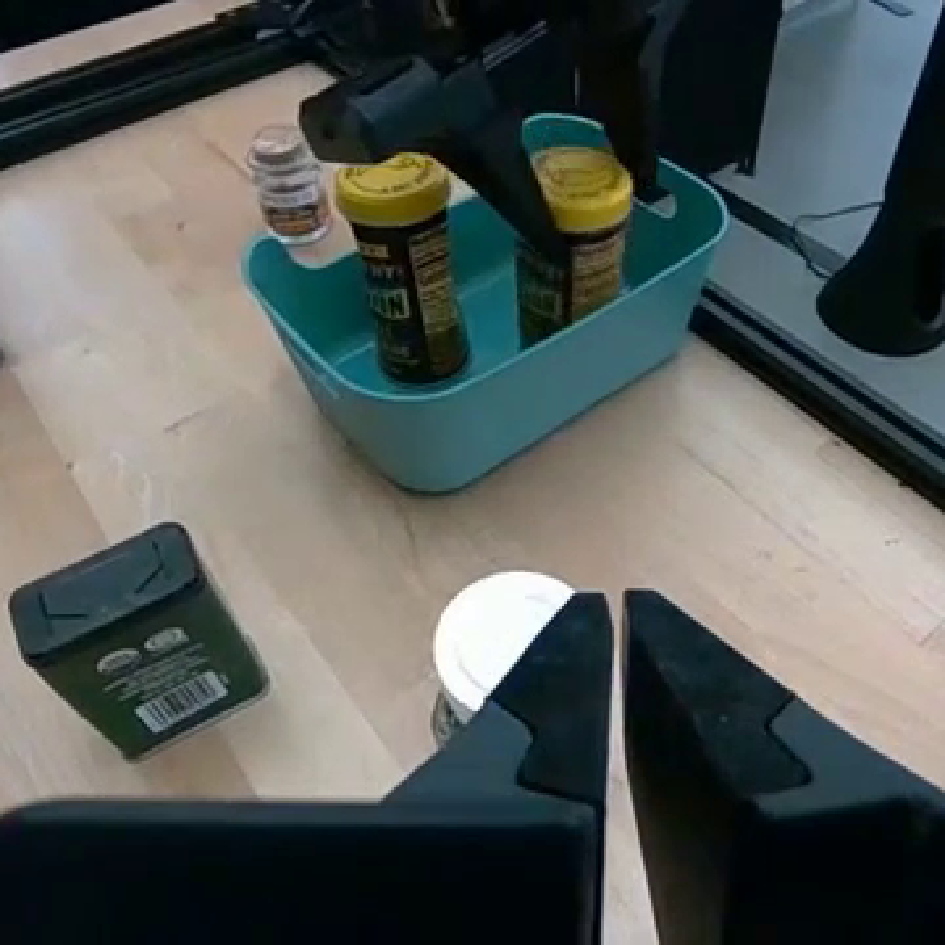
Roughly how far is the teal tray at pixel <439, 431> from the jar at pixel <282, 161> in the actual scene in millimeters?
I'd say 238 mm.

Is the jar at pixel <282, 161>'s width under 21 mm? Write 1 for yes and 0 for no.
0

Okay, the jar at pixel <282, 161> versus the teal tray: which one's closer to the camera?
Pretty sure it's the teal tray.

